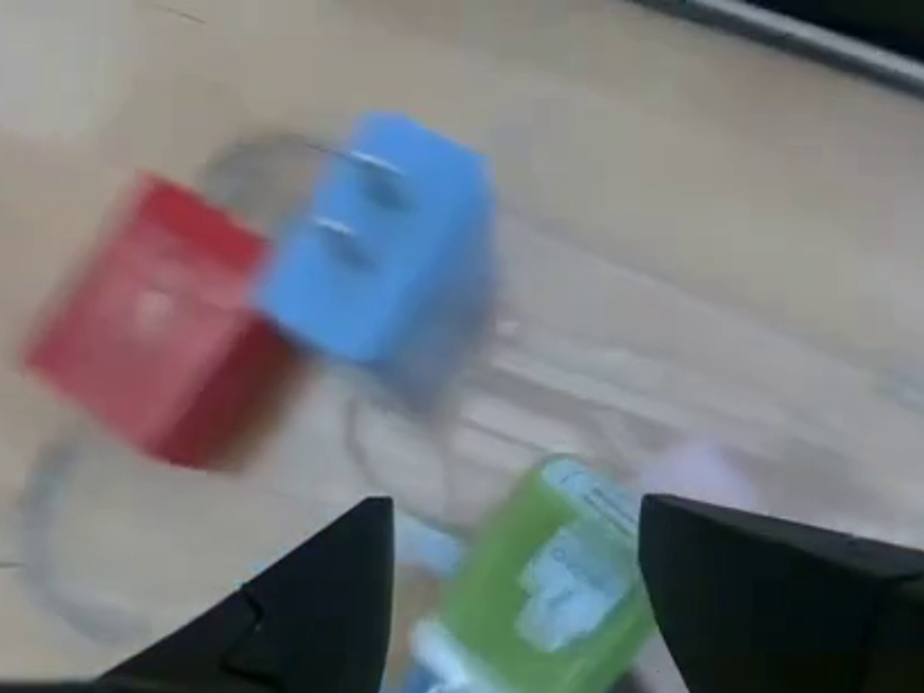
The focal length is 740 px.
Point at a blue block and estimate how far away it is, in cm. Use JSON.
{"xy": [381, 227], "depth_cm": 13.7}
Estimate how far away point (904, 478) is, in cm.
17.6
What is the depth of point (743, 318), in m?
0.187
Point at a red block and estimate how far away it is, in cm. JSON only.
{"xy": [155, 340], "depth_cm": 15.9}
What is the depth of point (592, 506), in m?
0.139
